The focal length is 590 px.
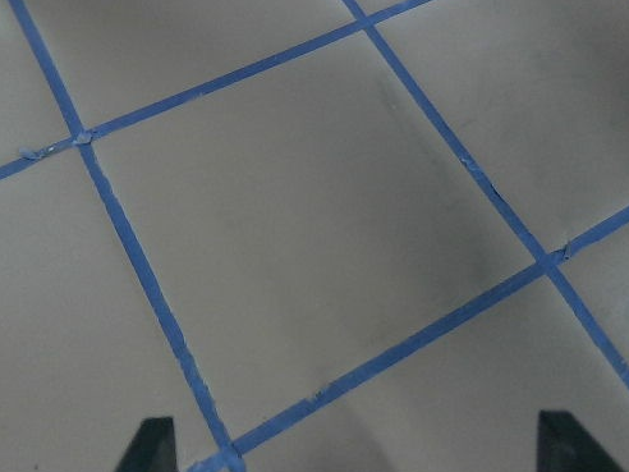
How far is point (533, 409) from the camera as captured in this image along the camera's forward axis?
37.9 centimetres

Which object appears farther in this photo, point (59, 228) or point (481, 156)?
point (481, 156)

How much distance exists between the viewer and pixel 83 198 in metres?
0.406

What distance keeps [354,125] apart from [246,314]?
16.4 centimetres

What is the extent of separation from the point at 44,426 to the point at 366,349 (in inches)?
7.81

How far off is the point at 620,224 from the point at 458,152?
0.417ft

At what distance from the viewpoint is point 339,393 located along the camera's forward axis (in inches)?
14.66

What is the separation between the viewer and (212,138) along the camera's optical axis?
0.432 metres

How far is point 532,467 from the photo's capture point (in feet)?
1.201

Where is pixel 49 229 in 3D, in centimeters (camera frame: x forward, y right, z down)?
(39.6, -17.7, -0.4)

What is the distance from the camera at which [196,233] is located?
403mm

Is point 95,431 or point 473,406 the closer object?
point 95,431

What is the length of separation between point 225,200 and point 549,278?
23.0 centimetres

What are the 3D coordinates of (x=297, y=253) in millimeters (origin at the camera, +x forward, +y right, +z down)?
(404, -12, 12)

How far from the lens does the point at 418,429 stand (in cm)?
36.9

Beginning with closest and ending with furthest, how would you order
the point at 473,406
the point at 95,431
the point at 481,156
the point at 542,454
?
1. the point at 542,454
2. the point at 95,431
3. the point at 473,406
4. the point at 481,156

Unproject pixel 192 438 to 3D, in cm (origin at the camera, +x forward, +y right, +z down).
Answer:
(35.5, -7.2, 11.9)

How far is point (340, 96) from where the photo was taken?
456 mm

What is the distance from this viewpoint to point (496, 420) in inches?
14.76

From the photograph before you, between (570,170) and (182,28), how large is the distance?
0.320 meters

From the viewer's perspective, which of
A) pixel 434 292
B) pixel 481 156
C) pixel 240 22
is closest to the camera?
pixel 434 292

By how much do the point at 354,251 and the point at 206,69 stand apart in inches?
7.23

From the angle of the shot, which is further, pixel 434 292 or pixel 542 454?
pixel 434 292
